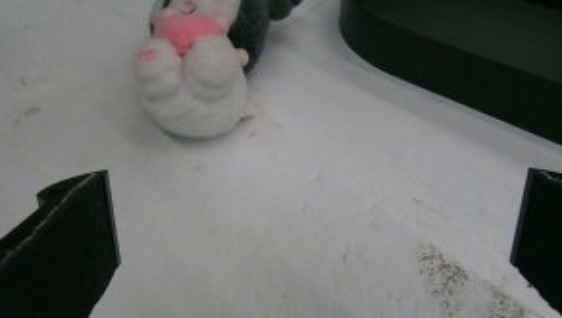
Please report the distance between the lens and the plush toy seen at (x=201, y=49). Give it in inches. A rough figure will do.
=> 7 in.
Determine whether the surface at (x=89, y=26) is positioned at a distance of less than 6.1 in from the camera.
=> No.
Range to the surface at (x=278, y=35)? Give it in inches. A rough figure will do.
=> 11 in.
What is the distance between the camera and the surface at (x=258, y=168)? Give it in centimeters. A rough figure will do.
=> 20 cm.
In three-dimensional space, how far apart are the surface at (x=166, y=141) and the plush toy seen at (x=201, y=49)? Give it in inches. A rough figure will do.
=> 2 in.
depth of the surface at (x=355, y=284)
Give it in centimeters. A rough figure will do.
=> 15 cm.
